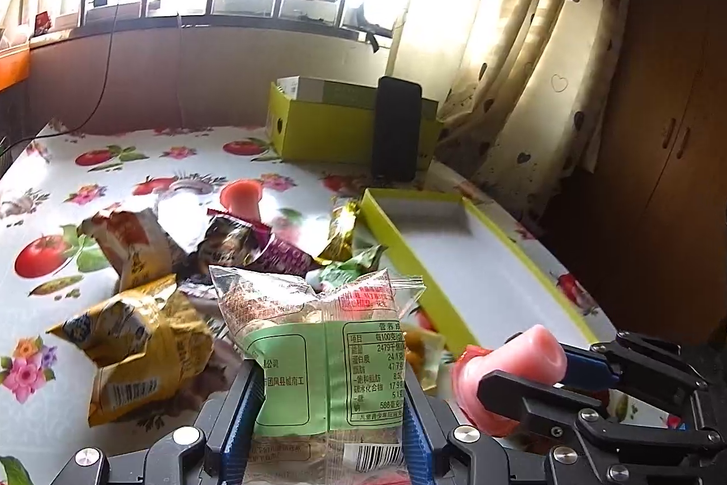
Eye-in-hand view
<question>vertically in the picture, does the green label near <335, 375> go down or up to reach the yellow-green box near <303, 130>?
[A] down
[B] up</question>
<answer>B</answer>
<question>versus the yellow-green box near <303, 130>, is the green label farther or closer in camera depth?
[A] farther
[B] closer</question>
<answer>B</answer>
<question>Quick check: is the green label too wide for fingers that open to 0.06 meters?
[A] No
[B] Yes</question>
<answer>A</answer>
